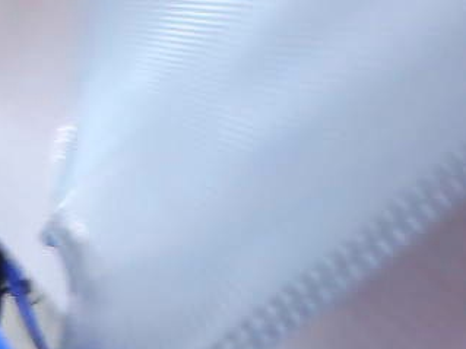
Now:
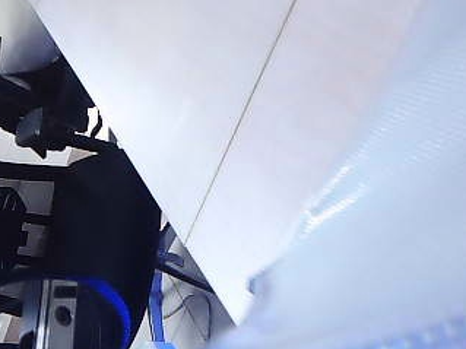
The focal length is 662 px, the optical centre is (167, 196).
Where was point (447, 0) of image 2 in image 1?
out of view
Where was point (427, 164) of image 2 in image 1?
[92, 43]
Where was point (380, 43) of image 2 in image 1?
out of view
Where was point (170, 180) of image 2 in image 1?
out of view
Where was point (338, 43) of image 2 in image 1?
out of view
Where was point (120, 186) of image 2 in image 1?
out of view
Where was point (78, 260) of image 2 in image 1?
out of view
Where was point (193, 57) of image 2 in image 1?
out of view
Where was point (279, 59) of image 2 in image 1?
out of view
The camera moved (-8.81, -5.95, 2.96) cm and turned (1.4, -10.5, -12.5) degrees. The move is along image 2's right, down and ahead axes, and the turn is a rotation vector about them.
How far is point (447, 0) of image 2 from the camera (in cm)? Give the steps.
Match in image 1: out of view, so can't triangulate
Depth by eye ≈ 35.9 cm
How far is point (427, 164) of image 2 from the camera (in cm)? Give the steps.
Match in image 1: (92, 43)
Lens distortion: small
With the camera's turn undone = (92, 43) rotated by (-1.4, 10.5, 12.5) degrees = (246, 60)
Shift in x = 246 − 427 = -181 px
Pixels from centre = 246 − 167 = 79 px
Depth = (focal length × move right − pixels from centre × move ahead) / shift = (662 × (-8.81) − 79 × 2.96) / (-181) = (-5832.22 − 233.84) / (-181) = -6066.06 / (-181) = 33.5 cm
